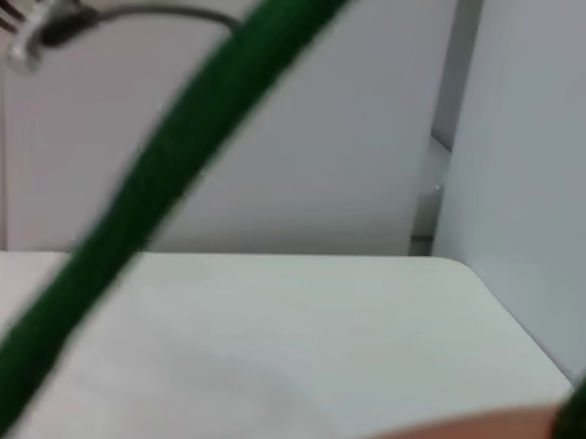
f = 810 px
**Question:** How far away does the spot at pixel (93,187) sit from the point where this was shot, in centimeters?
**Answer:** 70.8 cm

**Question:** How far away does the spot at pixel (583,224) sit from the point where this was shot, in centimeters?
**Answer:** 57.1 cm

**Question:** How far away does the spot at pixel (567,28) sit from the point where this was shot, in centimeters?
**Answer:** 59.4 cm

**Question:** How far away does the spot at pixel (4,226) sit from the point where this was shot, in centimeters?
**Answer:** 70.2 cm

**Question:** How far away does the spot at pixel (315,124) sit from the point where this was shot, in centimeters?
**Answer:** 73.8 cm

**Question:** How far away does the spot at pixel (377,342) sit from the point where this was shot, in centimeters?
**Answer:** 60.8 cm

